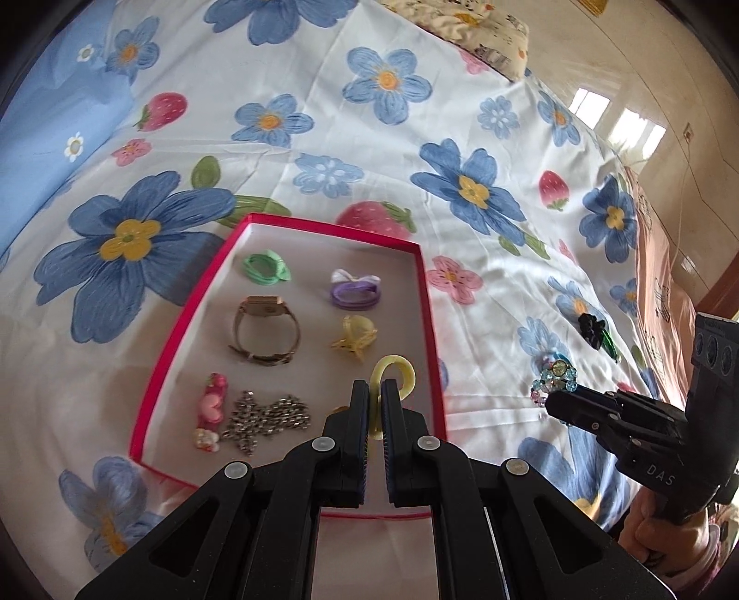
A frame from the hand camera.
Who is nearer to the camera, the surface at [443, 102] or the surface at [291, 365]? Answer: It looks like the surface at [291, 365] is nearer.
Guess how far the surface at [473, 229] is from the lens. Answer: The surface at [473, 229] sits about 0.456 m away.
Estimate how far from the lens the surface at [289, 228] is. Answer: Its depth is about 0.319 m.
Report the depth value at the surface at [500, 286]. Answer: It's roughly 0.375 m from the lens.
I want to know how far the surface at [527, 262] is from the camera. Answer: Roughly 0.455 m from the viewpoint.
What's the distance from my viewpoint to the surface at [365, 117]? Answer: Somewhere near 0.445 m.
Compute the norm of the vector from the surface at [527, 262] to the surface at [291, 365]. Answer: About 0.435 m, straight-line.
